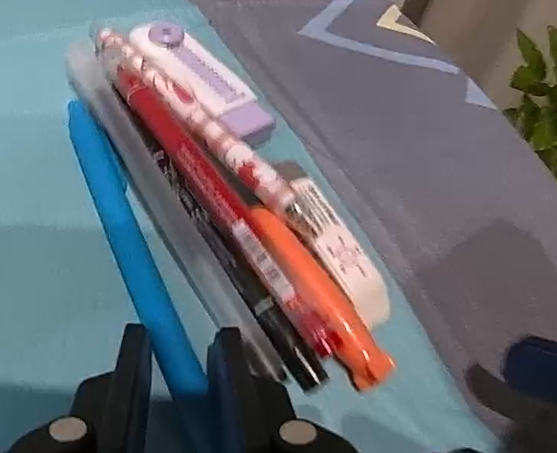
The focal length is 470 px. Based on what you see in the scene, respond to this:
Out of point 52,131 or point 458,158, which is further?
point 458,158

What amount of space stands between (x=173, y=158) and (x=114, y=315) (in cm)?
5.5

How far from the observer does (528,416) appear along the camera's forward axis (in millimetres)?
143

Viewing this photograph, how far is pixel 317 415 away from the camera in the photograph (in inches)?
4.95

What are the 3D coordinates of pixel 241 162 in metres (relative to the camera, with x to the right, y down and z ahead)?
(-0.012, -0.021, 0.152)

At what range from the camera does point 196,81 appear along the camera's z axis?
0.17 metres

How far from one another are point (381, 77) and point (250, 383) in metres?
0.19

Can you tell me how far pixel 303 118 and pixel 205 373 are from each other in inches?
4.69

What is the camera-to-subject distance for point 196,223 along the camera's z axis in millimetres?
142

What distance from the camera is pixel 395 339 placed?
0.15m

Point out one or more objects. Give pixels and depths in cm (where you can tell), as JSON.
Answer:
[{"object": "patterned pen", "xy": [228, 141], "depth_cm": 15.6}, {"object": "clear grey pen", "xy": [160, 199]}, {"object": "blue pen", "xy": [119, 213], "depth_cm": 13.8}, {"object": "orange pen", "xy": [317, 290], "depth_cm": 13.6}, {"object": "purple correction tape", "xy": [210, 79], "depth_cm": 17.7}, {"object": "white eraser", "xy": [344, 251], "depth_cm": 15.0}]

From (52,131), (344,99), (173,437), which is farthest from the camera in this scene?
(344,99)

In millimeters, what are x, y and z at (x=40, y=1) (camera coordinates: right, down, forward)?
(-121, -121, 205)

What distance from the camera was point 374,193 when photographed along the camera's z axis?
18.3cm

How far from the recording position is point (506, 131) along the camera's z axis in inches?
9.71

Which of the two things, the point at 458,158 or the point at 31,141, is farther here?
the point at 458,158

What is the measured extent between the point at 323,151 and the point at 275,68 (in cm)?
5.4

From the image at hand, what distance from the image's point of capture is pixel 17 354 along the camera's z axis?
0.360ft
